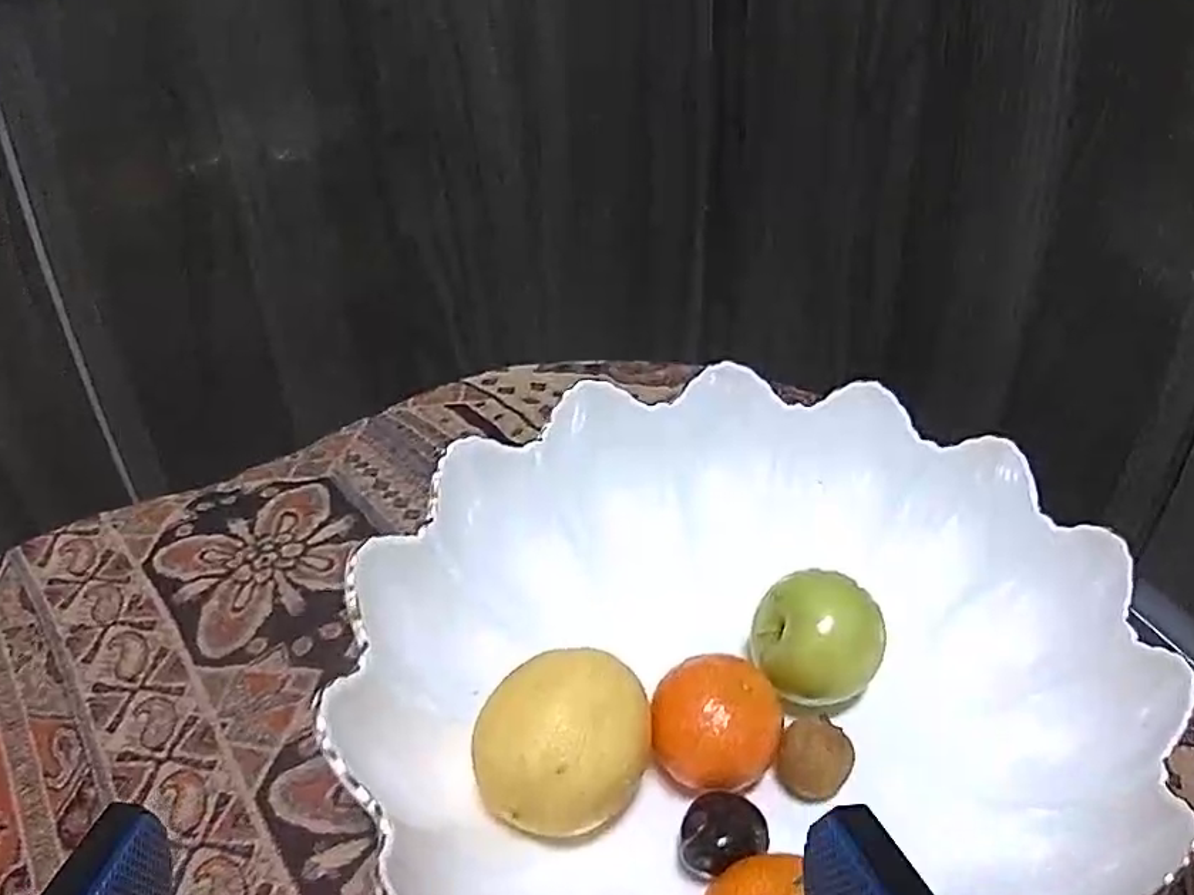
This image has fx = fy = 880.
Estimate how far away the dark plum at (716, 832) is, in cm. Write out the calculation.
True size: about 2.8 cm
Edges: (677, 852), (760, 810)
Size in pixels = sqrt((760 - 677)^2 + (852 - 810)^2) = 93 px
Depth = focal length * true size / size in pixels = 880 * 2.8 / 93 = 26.5 cm
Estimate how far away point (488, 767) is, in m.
0.26
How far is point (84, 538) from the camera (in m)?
0.41
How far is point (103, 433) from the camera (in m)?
0.47
